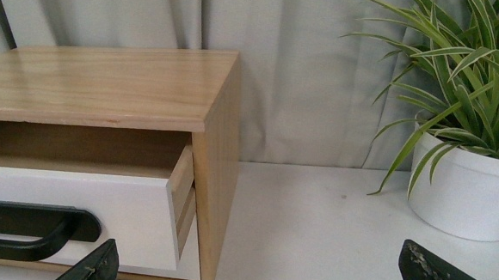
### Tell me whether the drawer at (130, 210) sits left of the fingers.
yes

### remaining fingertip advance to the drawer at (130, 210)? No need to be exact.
5 inches

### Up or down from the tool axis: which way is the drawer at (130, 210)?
down

